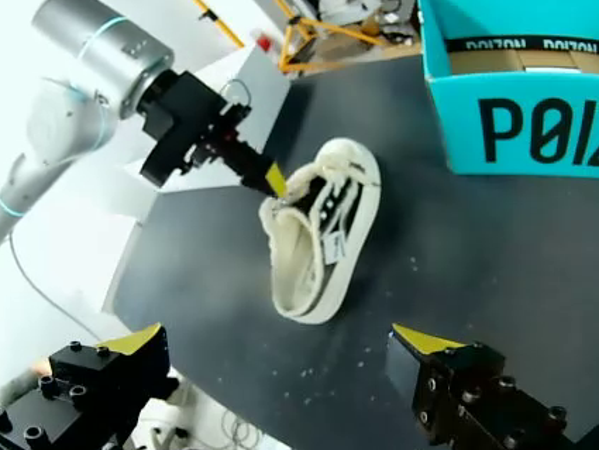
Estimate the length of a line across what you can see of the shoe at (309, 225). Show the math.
Actual size ≈ 13.5 cm
Edge pixels: (261, 207), (361, 245)
Size in the image = √((361 − 261)² + (245 − 207)²) = 107 px
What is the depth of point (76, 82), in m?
0.23
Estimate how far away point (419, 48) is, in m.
1.33
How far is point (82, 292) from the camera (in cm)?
137.6
